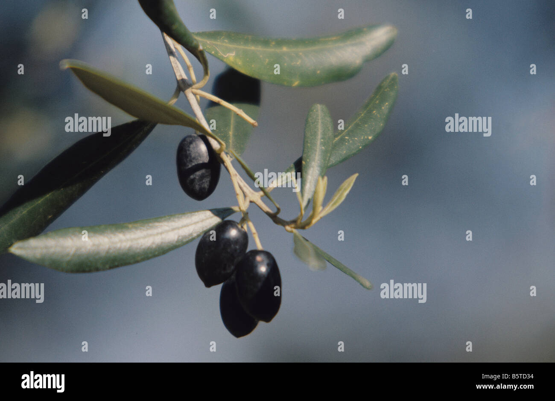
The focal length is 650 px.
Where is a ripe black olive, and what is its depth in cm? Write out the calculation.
Position in the image: (258, 284)
Edge pixels: (253, 249), (264, 321)
Size in pixels = sqrt((264 - 253)^2 + (321 - 249)^2) = 73 px
Actual size ≈ 1.9 cm
Distance = focal length * actual size / size in pixels = 650 * 1.9 / 73 = 16.9 cm
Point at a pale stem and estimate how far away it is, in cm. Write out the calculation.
Position in the image: (218, 149)
Edge pixels: (162, 32), (287, 230)
Size in pixels = sqrt((287 - 162)^2 + (230 - 32)^2) = 234 px
Actual size ≈ 6.4 cm
Distance = focal length * actual size / size in pixels = 650 * 6.4 / 234 = 17.8 cm
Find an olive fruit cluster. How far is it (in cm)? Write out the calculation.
Position in the image: (239, 278)
Edge pixels: (216, 225), (260, 320)
Size in pixels = sqrt((260 - 216)^2 + (320 - 225)^2) = 105 px
Actual size ≈ 2.7 cm
Distance = focal length * actual size / size in pixels = 650 * 2.7 / 105 = 16.7 cm
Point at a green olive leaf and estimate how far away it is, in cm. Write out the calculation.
Position in the image: (116, 240)
Edge pixels: (11, 252), (236, 210)
Size in pixels = sqrt((236 - 11)^2 + (252 - 210)^2) = 229 px
Actual size ≈ 5.7 cm
Distance = focal length * actual size / size in pixels = 650 * 5.7 / 229 = 16.2 cm
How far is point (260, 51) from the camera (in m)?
0.195
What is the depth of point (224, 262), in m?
0.172
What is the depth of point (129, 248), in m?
0.164
